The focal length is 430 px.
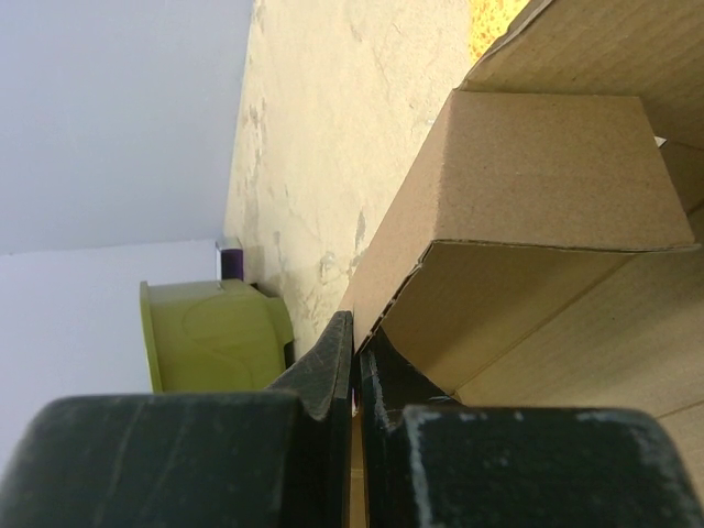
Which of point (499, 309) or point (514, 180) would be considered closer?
point (514, 180)

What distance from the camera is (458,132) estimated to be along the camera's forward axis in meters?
0.089

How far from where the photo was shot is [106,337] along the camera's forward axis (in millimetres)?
787

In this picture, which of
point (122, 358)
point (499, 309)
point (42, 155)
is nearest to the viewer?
point (499, 309)

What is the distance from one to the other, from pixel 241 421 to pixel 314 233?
1.338ft

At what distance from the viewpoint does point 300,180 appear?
45.0cm

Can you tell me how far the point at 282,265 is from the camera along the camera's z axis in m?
0.557

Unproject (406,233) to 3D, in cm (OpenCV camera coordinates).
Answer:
(1.0, -0.8, 9.7)

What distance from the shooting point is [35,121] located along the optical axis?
57.3 cm

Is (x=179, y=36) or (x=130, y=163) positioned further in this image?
(x=130, y=163)

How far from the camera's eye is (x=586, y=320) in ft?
0.565

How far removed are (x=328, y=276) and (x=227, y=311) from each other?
0.176 meters

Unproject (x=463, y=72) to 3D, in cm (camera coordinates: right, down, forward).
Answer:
(5.2, -10.0, 21.6)

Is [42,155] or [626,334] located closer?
[626,334]

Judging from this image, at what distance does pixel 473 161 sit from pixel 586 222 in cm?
2.4

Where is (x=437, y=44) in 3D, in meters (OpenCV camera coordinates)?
(0.041, -0.121, 0.231)

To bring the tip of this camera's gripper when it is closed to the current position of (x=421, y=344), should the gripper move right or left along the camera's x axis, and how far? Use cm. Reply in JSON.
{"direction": "right", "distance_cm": 3.1}

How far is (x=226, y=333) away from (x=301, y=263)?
125 mm

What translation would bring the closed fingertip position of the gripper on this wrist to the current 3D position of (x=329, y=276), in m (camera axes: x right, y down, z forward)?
(-0.029, -0.012, 0.266)

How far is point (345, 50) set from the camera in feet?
1.066

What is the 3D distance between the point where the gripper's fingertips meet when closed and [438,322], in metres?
0.055

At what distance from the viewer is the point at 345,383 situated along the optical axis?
8.8 cm

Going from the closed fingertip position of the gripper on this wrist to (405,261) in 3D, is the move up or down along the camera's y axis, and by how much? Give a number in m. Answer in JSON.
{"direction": "up", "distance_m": 0.020}

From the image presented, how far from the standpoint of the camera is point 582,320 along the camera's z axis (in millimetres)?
174

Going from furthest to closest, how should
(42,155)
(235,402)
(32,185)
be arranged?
1. (32,185)
2. (42,155)
3. (235,402)

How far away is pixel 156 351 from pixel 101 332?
1.379 ft

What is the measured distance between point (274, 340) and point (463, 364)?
33.9cm
